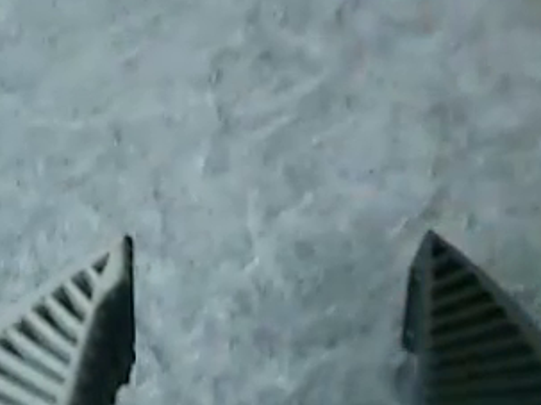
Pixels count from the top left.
From where the picture was taken, the grey mat at <188, 16> is about 30.0 cm away.
From the lens, pixel <416, 134> is about 25.5 cm away.
Pixel <272, 277> lies at roughly 23.6 cm from the camera.
Pixel <152, 81> has a depth from the camera of 28.4 cm.
